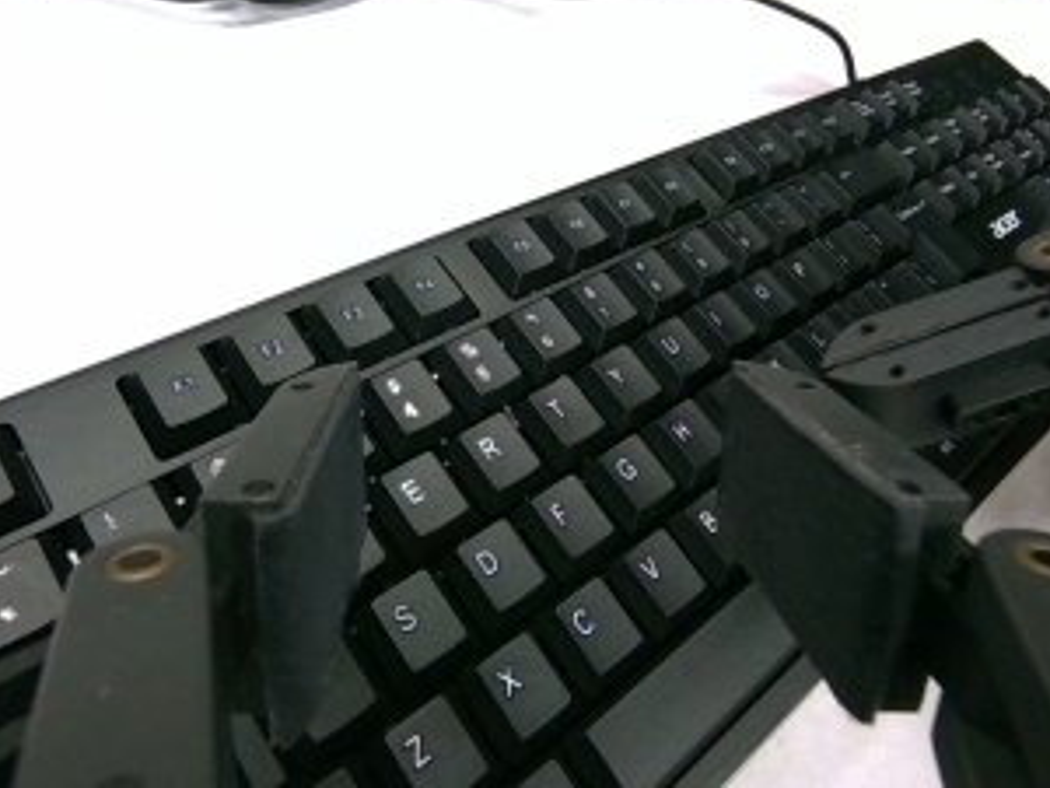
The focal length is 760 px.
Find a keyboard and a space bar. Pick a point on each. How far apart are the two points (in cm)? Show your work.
Keyboard: at (568, 656), depth ~ 13.9 cm
Space bar: at (677, 709), depth ~ 13.9 cm
Offset in the image plane ~ 2.2 cm
Depth offset = 13.9 - 13.9 = 0.0 cm
Straight-line distance = sqrt(offset in the image plane**2 + depth offset**2) = sqrt(2.2**2 + 0.0**2) = 2.2 cm
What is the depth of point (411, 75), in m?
0.25
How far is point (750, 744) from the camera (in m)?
0.14
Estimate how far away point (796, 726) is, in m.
0.16
